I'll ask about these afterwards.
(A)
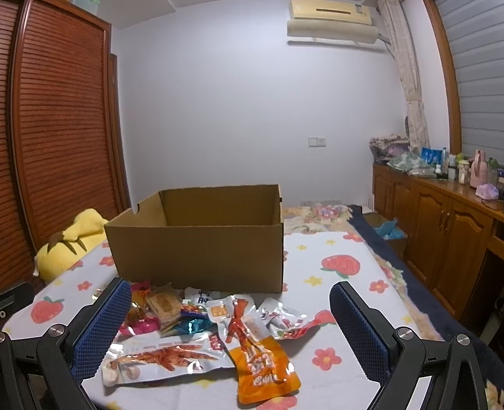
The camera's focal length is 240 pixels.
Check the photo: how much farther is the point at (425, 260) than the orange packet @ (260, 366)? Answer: 106 centimetres
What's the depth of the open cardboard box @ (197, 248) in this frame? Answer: 35 centimetres
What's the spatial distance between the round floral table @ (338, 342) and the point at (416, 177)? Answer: 158 centimetres
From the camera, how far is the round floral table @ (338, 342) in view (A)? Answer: 26 centimetres
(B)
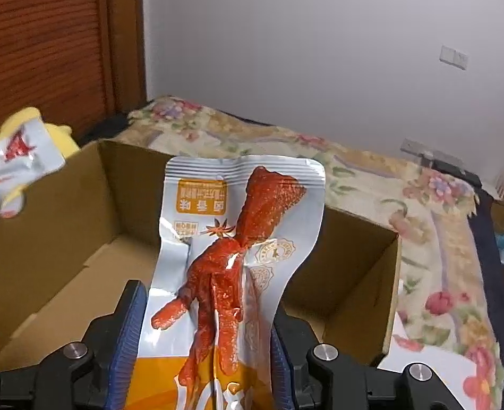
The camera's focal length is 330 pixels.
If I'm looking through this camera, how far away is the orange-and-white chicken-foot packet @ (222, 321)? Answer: 10 centimetres
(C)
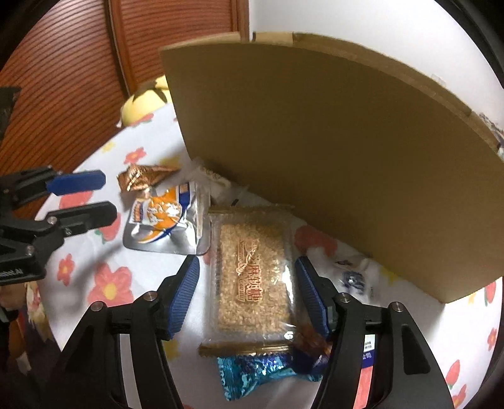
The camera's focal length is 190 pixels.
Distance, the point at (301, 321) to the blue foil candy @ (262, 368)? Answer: 3 centimetres
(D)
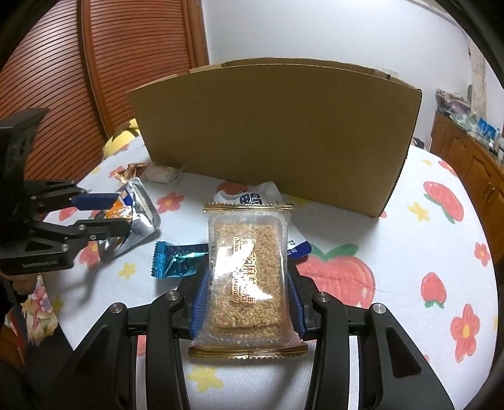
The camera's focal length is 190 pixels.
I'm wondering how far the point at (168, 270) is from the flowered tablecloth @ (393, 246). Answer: 18 centimetres
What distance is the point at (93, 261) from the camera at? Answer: 15 centimetres
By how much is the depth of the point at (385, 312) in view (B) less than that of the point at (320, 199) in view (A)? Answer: 208 centimetres
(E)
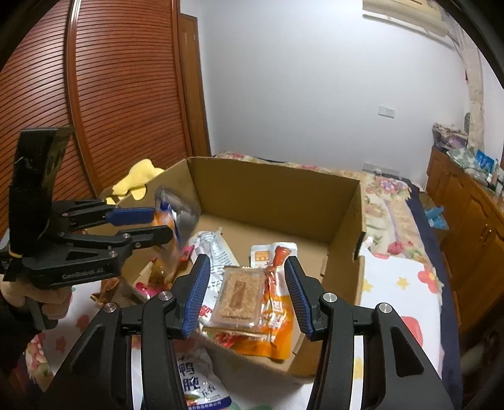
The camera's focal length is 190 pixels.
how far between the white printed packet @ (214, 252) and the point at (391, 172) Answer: 202 centimetres
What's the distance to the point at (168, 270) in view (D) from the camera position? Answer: 12 centimetres
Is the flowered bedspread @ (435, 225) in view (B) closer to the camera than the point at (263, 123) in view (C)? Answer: no
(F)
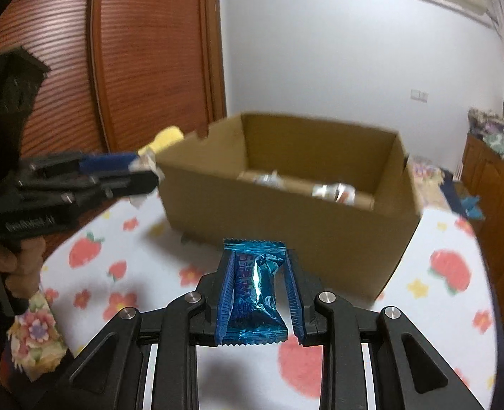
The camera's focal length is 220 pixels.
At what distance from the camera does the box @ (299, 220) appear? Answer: 18 centimetres
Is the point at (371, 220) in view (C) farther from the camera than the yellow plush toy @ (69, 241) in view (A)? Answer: no
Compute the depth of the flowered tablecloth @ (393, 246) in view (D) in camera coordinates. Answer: 13 centimetres
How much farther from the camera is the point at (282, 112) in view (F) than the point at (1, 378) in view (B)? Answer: 194 centimetres
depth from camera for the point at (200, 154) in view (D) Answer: 20 centimetres
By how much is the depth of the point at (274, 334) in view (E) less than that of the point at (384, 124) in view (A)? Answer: 180 centimetres
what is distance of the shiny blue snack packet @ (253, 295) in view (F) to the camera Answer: 10 centimetres
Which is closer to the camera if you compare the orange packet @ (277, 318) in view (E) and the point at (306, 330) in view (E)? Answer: the point at (306, 330) in view (E)
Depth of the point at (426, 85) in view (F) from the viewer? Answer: 119 centimetres
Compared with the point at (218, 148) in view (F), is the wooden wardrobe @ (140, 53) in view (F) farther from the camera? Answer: yes
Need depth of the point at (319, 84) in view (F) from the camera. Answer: 168 centimetres
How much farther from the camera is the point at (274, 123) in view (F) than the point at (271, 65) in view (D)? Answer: 28 centimetres
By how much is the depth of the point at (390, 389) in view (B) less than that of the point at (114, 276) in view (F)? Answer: 18 centimetres
